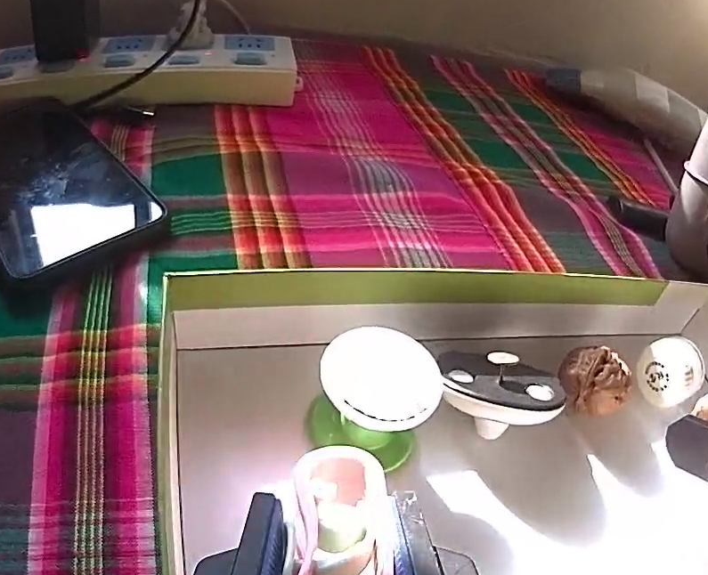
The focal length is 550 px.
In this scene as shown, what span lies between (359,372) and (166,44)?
29.2 cm

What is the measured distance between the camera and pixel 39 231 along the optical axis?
0.204m

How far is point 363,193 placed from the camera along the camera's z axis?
275mm

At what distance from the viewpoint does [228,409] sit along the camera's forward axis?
16.9cm

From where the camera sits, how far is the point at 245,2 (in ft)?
1.408

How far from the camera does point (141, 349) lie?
0.180 meters

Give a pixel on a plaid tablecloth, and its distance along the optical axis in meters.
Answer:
(334, 182), 0.276 meters

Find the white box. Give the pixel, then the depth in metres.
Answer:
(423, 289), 0.188 metres

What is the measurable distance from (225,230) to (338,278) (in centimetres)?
8.0

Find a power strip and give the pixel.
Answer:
(111,71)

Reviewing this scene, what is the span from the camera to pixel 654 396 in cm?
20.3

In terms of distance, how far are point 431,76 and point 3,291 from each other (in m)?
0.368

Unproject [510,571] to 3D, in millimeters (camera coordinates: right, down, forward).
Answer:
(49, 84, 145)

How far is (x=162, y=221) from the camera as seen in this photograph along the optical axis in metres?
0.222

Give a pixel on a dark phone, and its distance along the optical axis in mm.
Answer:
[58, 205], 218 mm

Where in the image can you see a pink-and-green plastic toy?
(338, 521)

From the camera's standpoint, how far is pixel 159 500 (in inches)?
4.26

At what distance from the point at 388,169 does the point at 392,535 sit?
0.743 ft

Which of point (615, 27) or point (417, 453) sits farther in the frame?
point (615, 27)

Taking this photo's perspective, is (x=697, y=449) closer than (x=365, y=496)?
No

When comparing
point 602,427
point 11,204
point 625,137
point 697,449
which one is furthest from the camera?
point 625,137

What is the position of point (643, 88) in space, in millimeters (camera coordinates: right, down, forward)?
(262, -190, 431)
